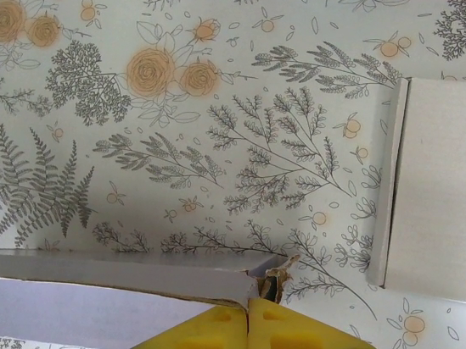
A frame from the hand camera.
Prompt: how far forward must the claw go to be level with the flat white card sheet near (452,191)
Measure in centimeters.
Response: approx. 10.4 centimeters

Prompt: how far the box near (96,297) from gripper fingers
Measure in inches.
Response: approx. 1.7 inches

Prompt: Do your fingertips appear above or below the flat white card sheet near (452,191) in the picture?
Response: below

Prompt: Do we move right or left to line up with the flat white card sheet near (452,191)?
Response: right

